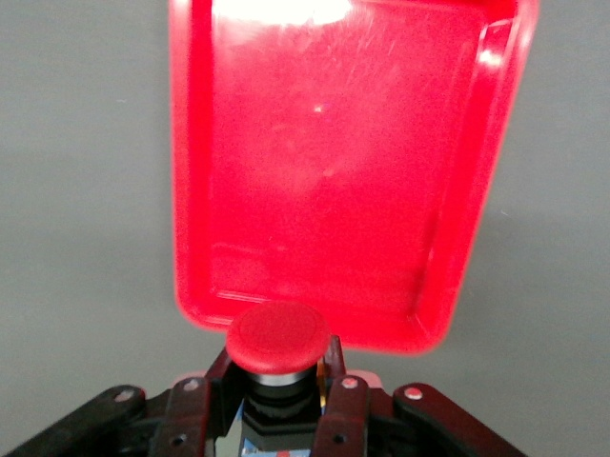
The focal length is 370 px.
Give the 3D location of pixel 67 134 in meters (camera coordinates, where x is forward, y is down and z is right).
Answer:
(0.333, -0.089, -0.219)

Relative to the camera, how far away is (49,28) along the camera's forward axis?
11.93 inches

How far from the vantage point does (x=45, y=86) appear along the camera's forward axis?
319 millimetres

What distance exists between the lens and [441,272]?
0.340 m

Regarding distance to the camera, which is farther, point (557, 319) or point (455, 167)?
point (557, 319)

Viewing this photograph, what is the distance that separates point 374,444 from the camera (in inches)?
4.22

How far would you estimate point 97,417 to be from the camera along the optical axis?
10.1cm

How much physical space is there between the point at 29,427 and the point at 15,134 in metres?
0.365

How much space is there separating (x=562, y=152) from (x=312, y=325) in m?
0.291

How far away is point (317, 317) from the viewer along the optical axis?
15.5 cm

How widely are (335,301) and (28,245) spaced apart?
1.043 feet

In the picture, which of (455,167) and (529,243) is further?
(529,243)

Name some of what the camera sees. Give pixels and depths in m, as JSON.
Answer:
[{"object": "red-capped button", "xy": [276, 341], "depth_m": 0.143}]

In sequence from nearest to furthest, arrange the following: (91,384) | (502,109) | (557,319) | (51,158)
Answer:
(502,109) < (51,158) < (557,319) < (91,384)

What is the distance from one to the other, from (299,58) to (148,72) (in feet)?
0.425

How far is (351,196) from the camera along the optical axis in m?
0.337

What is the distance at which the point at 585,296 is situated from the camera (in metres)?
0.357

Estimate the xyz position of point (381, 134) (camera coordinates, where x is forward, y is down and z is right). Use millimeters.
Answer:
(317, -84, 63)
